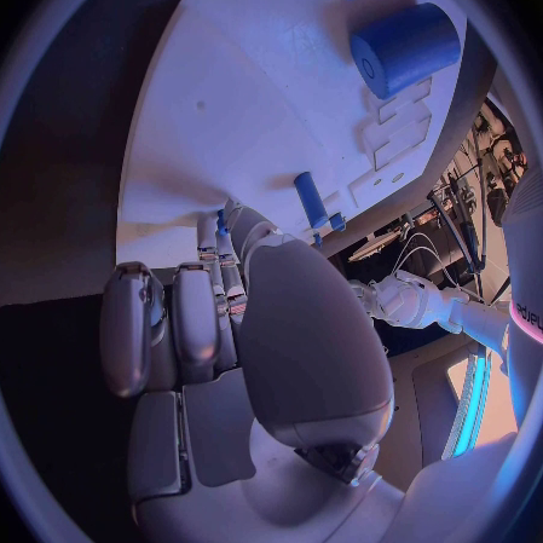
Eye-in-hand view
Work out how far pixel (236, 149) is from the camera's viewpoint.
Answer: approx. 9.1cm
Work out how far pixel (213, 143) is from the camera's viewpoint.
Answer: approx. 8.0cm
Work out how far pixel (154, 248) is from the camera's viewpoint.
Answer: approx. 15.2cm
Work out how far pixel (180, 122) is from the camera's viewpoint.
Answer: approx. 6.0cm
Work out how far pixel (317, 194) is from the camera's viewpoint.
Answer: approx. 12.4cm
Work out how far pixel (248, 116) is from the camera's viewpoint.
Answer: approx. 7.5cm
